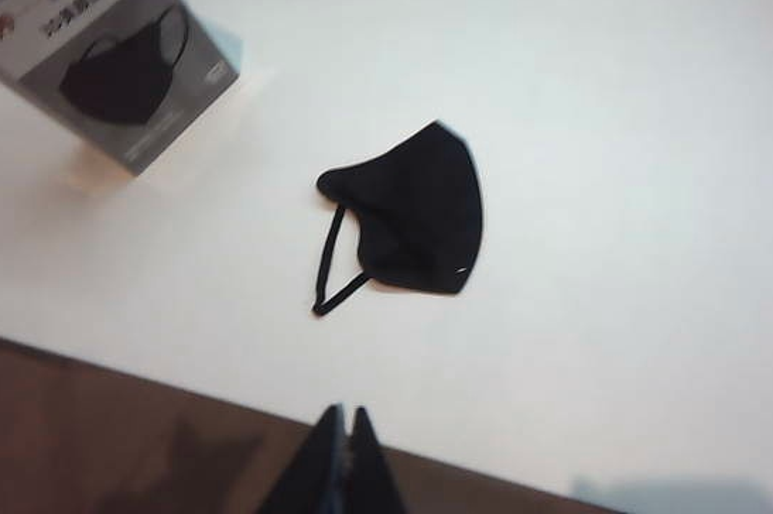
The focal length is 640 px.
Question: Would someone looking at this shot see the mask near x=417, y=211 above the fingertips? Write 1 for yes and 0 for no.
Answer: 1

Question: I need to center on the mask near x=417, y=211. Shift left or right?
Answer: right

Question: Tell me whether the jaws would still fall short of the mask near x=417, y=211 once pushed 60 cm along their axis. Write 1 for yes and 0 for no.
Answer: 0

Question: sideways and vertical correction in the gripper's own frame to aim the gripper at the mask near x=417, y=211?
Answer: 1.0 cm right; 16.2 cm down

